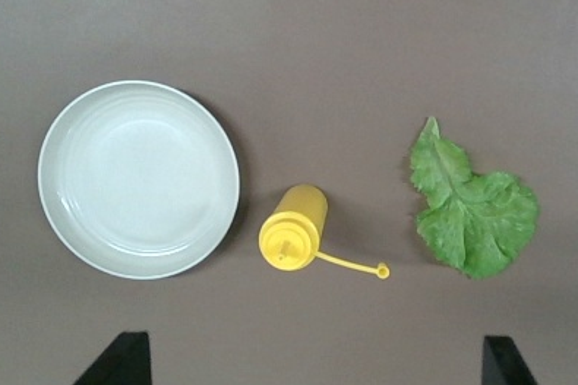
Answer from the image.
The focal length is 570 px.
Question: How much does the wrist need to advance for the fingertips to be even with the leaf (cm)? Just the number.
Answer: 39.7

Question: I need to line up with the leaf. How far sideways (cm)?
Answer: right by 13.1

